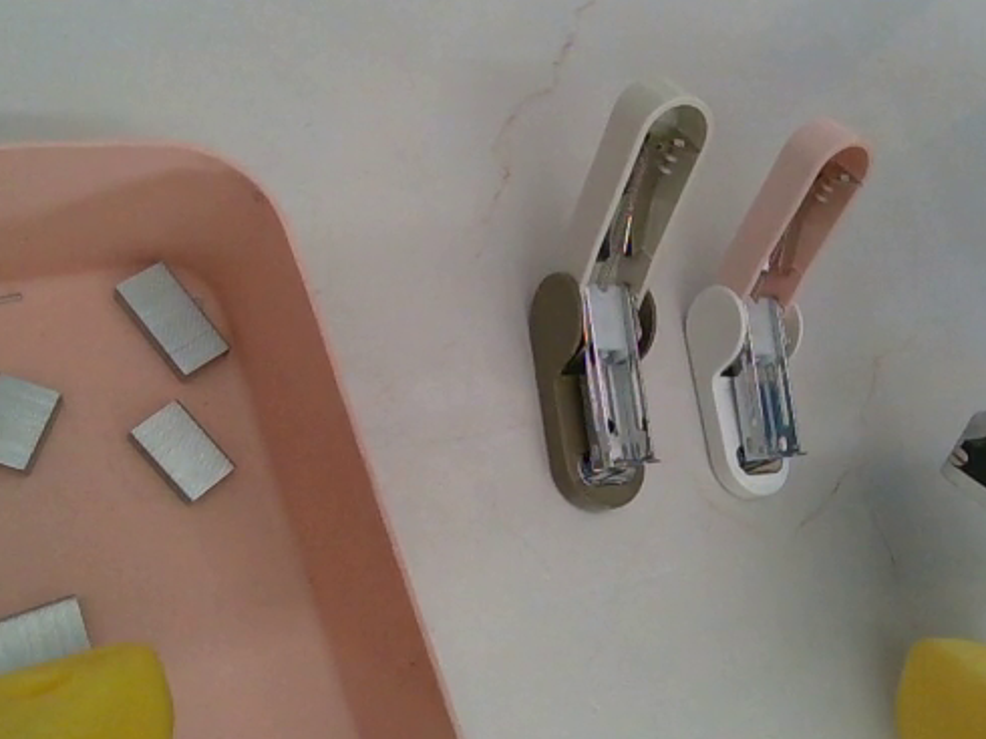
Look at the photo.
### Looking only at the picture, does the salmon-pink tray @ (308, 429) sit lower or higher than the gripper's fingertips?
Higher.

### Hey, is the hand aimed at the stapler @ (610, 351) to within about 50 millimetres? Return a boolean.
True

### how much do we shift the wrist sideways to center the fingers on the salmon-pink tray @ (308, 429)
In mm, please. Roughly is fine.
Left: 46 millimetres.

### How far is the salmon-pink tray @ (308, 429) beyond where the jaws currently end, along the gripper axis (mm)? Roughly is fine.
About 76 millimetres.

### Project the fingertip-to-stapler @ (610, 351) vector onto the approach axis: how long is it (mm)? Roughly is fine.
About 132 millimetres.

